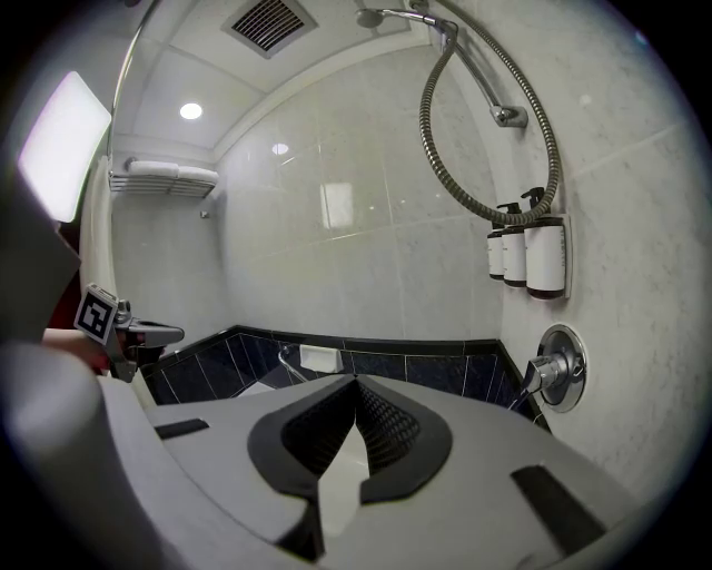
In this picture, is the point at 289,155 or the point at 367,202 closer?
the point at 367,202

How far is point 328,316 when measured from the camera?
701mm

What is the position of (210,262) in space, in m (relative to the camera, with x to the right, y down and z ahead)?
(-0.977, -0.183, 0.902)

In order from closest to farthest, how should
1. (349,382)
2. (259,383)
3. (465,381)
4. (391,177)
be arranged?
(349,382)
(391,177)
(465,381)
(259,383)

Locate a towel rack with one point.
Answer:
(160, 182)

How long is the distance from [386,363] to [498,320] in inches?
17.45

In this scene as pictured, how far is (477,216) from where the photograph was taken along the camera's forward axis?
0.414m

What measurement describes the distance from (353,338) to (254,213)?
2.612 feet

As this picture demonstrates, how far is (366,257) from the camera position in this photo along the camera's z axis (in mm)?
578

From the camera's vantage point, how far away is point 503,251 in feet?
0.905

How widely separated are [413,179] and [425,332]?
50.9 centimetres

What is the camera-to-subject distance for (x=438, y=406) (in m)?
0.063

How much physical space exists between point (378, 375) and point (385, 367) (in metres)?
0.057

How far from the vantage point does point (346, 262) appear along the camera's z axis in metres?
0.611

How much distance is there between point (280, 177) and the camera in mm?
640

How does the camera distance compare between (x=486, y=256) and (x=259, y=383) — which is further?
(x=259, y=383)

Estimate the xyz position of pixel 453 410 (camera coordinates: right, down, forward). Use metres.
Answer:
(0.042, 0.053, 0.058)

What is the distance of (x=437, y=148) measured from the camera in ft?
1.326
